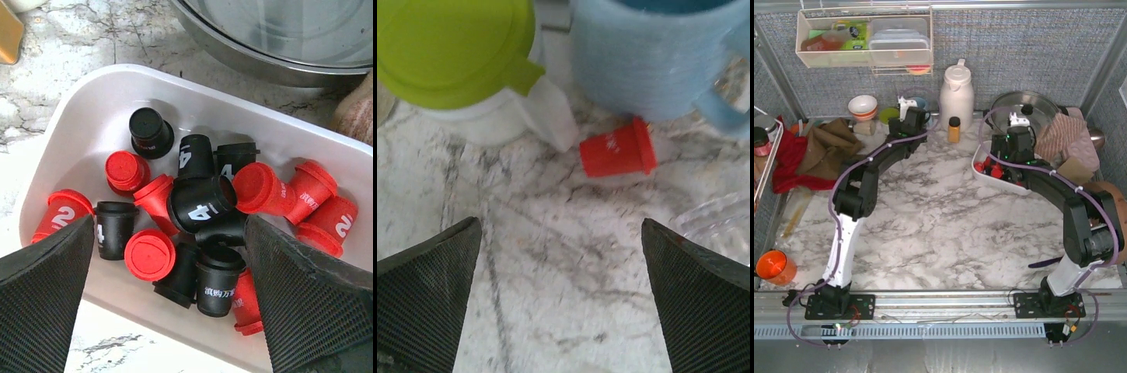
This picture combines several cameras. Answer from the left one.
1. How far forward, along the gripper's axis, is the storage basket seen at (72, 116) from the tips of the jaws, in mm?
98 millimeters
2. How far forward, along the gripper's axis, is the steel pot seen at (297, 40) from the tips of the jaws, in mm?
194 millimeters
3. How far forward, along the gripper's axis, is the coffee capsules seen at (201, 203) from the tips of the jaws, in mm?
39 millimeters
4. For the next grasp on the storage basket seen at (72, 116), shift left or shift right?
left
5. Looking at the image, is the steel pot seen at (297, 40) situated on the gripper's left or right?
right
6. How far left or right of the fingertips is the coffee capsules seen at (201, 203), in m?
right 0.024 meters
